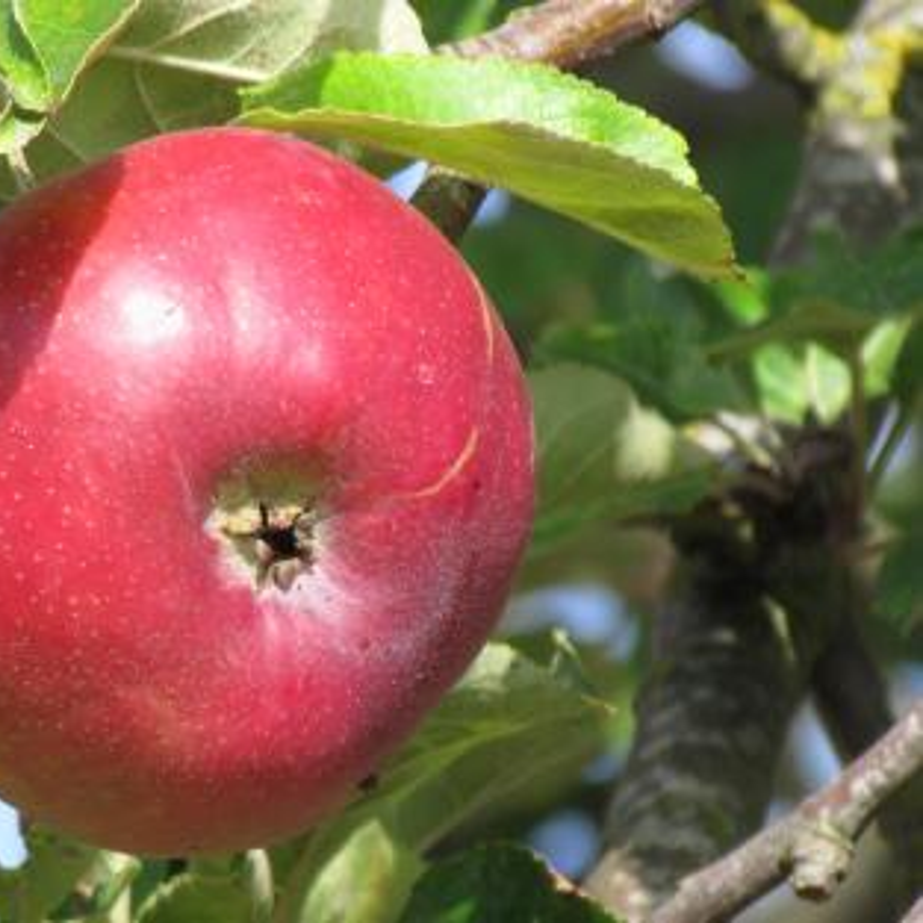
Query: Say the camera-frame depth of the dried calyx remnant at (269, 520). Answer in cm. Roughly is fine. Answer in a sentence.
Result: The estimated depth of the dried calyx remnant at (269, 520) from the camera is 47cm.
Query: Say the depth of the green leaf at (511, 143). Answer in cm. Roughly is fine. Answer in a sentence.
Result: The estimated depth of the green leaf at (511, 143) from the camera is 47cm.
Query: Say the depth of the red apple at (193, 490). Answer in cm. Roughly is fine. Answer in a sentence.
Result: The estimated depth of the red apple at (193, 490) from the camera is 46cm.
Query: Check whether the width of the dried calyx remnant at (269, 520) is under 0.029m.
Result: yes
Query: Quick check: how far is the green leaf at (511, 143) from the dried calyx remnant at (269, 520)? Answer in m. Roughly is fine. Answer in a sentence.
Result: A string stretched from the green leaf at (511, 143) to the dried calyx remnant at (269, 520) would measure 0.05m.
